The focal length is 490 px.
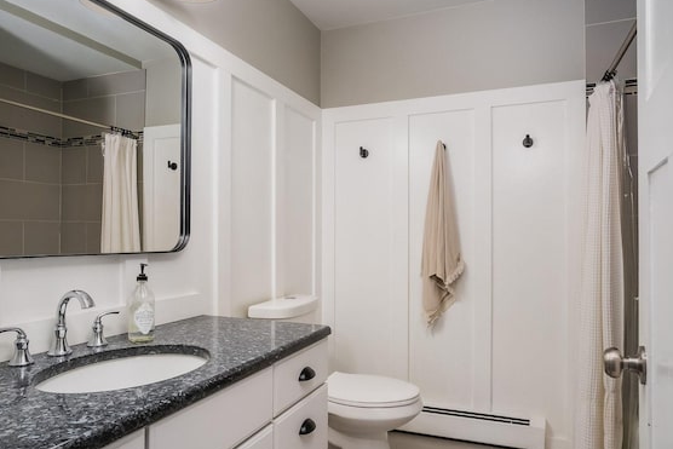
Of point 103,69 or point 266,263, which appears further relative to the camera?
point 266,263

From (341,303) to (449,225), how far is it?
83 centimetres

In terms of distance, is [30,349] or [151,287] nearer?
[30,349]

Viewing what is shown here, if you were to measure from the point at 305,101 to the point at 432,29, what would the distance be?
850 mm

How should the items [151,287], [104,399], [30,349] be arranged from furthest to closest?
[151,287]
[30,349]
[104,399]

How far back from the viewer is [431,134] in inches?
112

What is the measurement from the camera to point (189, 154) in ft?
5.98

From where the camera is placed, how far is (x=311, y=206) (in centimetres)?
297

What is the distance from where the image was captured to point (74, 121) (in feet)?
4.50

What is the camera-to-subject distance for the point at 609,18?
2.53 meters

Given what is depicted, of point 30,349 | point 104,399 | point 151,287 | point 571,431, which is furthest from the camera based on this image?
point 571,431

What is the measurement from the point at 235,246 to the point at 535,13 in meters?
2.02

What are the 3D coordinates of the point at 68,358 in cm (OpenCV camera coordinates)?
(-68, 34, 123)

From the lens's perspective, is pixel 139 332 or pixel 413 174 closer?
pixel 139 332

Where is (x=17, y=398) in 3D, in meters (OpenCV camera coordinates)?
(-0.62, 0.34, 0.94)

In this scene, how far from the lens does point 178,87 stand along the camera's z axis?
5.85 ft

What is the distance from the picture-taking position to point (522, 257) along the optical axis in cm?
268

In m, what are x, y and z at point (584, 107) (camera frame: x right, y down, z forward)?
(1.28, -0.61, 2.56)

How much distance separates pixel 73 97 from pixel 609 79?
2.25m

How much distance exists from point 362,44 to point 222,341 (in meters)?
2.20

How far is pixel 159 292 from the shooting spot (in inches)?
67.7

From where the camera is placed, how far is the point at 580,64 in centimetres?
259

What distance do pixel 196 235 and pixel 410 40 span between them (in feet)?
5.92
